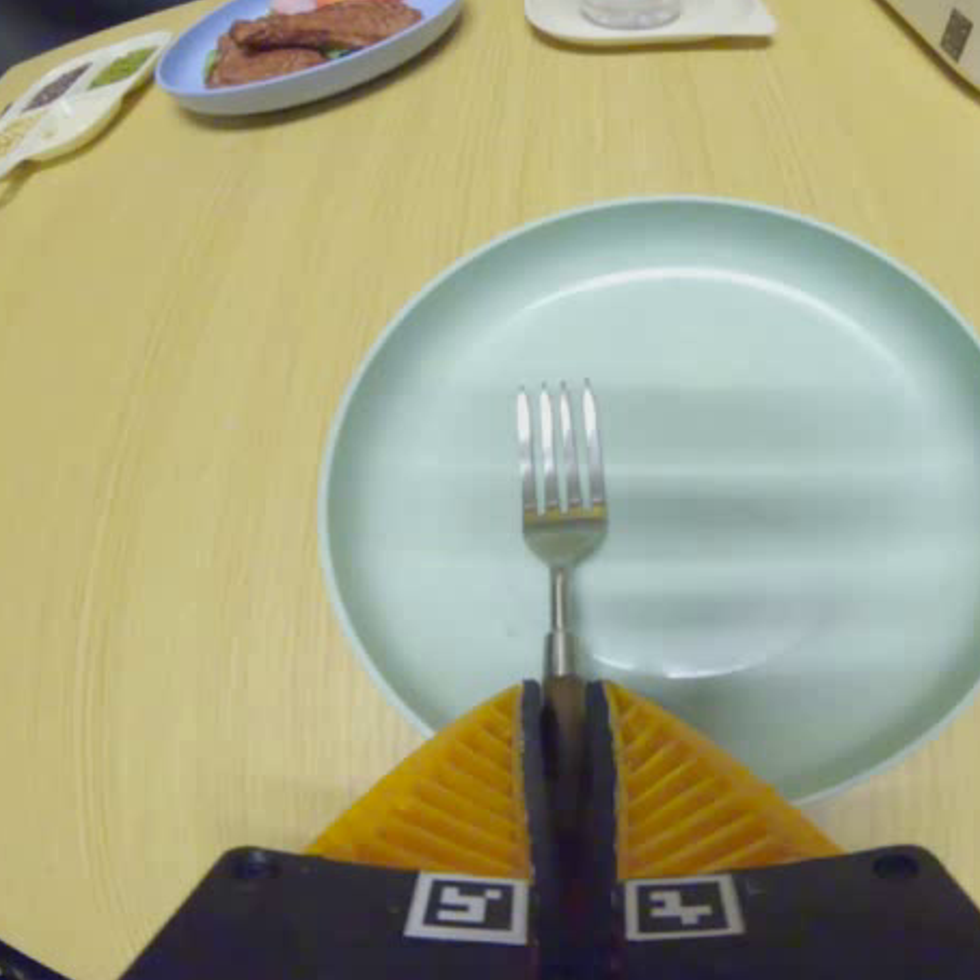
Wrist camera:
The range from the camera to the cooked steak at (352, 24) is 338mm.
